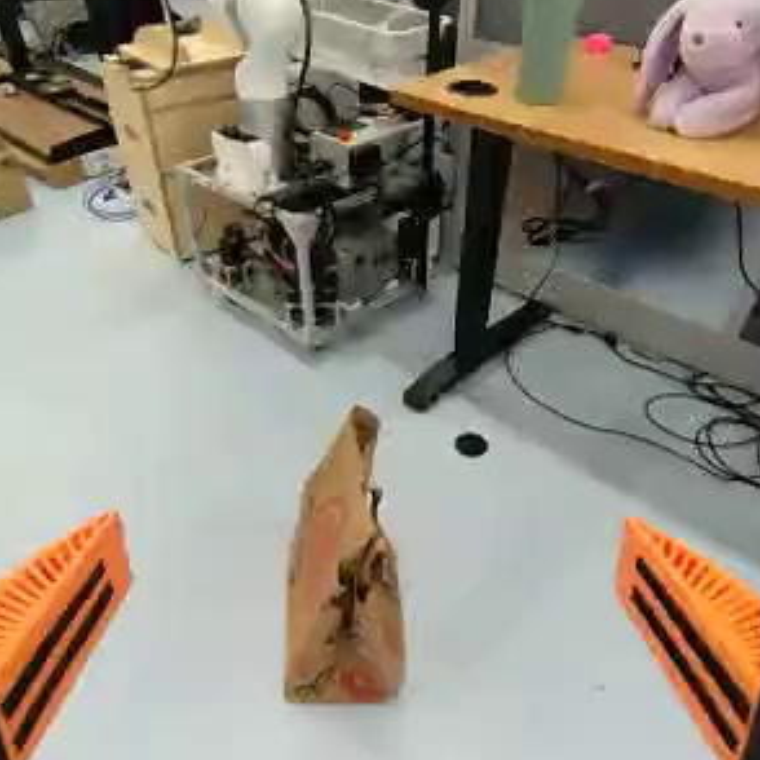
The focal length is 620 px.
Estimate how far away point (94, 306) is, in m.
1.81
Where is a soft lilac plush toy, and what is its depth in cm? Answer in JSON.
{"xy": [732, 60], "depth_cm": 82.3}
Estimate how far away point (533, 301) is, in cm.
177.4
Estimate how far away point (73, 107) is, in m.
2.80
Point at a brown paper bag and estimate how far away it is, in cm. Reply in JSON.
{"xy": [342, 567], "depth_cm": 81.0}
